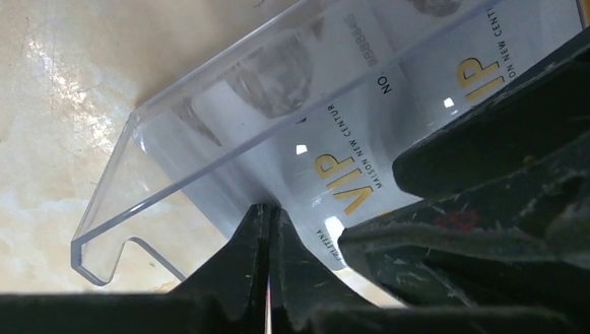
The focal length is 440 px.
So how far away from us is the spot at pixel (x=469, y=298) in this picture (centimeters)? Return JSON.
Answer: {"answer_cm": 9}
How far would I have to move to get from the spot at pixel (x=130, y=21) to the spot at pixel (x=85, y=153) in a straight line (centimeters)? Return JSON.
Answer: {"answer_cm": 5}
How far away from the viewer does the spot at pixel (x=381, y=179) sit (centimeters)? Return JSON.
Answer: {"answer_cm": 15}
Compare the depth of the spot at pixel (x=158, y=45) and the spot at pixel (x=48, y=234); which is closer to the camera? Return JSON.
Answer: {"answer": "spot at pixel (x=158, y=45)"}
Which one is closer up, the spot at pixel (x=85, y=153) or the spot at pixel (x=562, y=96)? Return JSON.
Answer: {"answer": "spot at pixel (x=562, y=96)"}
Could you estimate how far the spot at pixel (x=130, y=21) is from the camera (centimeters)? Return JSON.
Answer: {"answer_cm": 12}
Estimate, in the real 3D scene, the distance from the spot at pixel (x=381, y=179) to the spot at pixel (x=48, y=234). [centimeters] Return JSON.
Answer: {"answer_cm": 12}
